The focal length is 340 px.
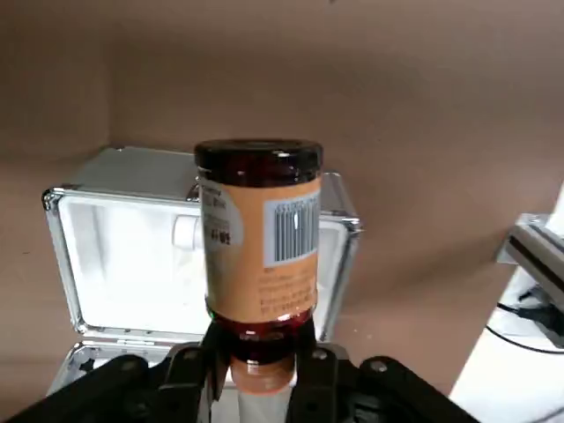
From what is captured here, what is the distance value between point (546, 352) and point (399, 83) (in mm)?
502

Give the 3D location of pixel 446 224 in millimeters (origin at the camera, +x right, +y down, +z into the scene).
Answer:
(198, 10, 415)

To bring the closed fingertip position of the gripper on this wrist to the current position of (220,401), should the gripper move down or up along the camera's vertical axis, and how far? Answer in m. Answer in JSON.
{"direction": "down", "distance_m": 0.128}

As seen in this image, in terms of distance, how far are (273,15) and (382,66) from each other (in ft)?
0.369

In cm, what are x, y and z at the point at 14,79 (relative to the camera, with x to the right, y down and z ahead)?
(-25.6, -13.0, 32.3)

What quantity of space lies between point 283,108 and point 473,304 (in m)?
0.382

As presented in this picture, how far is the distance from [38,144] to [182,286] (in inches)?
8.46

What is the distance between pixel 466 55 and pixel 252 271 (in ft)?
1.081

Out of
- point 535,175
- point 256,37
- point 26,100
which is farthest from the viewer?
point 535,175

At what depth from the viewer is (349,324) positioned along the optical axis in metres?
0.495

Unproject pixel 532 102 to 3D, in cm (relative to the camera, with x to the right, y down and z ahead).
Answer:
(25.5, -11.6, 34.6)

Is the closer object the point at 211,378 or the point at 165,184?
the point at 211,378

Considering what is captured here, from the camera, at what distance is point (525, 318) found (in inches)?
19.48

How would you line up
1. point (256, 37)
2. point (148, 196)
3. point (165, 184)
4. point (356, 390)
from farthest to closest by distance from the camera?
point (256, 37)
point (165, 184)
point (148, 196)
point (356, 390)

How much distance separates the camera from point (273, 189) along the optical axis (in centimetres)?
10.2

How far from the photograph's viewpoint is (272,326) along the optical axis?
118 mm

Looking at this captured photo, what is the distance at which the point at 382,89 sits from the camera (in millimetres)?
336

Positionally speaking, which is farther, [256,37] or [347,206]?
[256,37]

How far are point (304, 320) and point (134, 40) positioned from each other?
0.307 metres

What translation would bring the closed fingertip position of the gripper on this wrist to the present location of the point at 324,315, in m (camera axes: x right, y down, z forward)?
(0.048, 0.045, 0.175)

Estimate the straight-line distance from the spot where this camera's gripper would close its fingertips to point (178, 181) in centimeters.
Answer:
17.5

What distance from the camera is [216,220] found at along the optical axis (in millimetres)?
110

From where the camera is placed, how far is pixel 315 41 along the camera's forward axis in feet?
1.031

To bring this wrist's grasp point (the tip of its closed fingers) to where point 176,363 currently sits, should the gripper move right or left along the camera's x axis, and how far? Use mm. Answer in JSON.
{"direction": "left", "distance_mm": 24}

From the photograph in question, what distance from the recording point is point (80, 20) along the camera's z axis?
0.987ft

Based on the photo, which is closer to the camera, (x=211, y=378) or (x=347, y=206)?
(x=211, y=378)

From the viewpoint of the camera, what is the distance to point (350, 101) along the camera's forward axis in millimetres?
342
